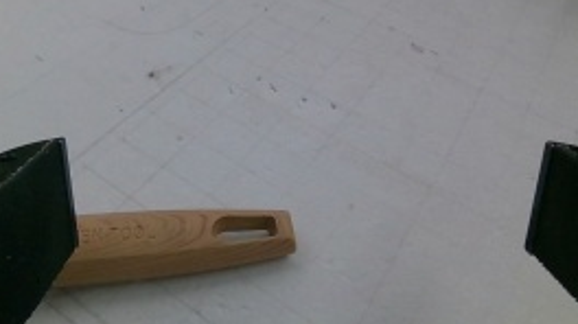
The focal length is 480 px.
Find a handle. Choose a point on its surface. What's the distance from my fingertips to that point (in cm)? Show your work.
Where the fingertips would meet: pixel (297, 160), depth ≈ 11.2 cm
Handle: pixel (174, 241), depth ≈ 15.4 cm
Forward = object depth - fingertip depth = 15.4 - 11.2 = 4.2 cm
Right of the fingertips ≈ -3.6 cm
Down from the fingertips ≈ 2.9 cm
Straight-line distance = √(forward² + right² + down²) = √(4.2² + (-3.6)² + 2.9²) = 6.2 cm
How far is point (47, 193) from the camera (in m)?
0.083
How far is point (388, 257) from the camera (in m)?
0.172
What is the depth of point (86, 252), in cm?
14.6
